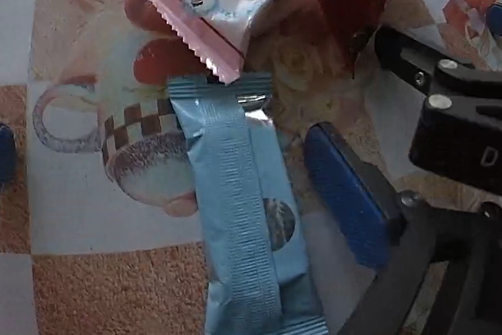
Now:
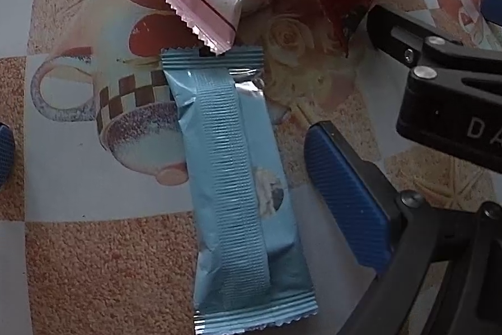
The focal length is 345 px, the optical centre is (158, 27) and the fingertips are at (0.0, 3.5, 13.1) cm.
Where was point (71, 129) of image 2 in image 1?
[76, 160]
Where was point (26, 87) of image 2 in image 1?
[28, 116]
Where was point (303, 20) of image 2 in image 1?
[311, 42]
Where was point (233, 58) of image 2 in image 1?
[241, 85]
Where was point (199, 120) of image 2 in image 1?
[209, 152]
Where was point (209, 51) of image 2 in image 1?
[217, 80]
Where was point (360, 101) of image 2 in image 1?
[368, 124]
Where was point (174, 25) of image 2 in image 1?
[180, 51]
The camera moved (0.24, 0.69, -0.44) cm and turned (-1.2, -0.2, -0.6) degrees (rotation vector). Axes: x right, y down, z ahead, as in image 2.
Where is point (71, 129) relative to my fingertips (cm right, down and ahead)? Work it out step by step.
In image 1: (76, 160)
Lens distortion: too large to triangulate
Depth by eye ≈ 11.3 cm
Right of the camera ≈ -3.0 cm
Down from the camera ≈ 3.5 cm
Offset = (right, down, depth) - fingertips = (-3.0, 3.5, 11.3) - (0.0, 3.5, 13.1) = (-3.0, 0.0, -1.8) cm
Would closing now pinch that exact spot? maybe
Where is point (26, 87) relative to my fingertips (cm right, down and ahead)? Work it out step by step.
In image 1: (28, 116)
Lens distortion: too large to triangulate
Depth by eye ≈ 12.1 cm
Right of the camera ≈ -4.9 cm
Down from the camera ≈ 2.2 cm
Offset = (right, down, depth) - fingertips = (-4.9, 2.2, 12.1) - (0.0, 3.5, 13.1) = (-4.9, -1.3, -1.0) cm
Would closing now pinch that exact spot? maybe
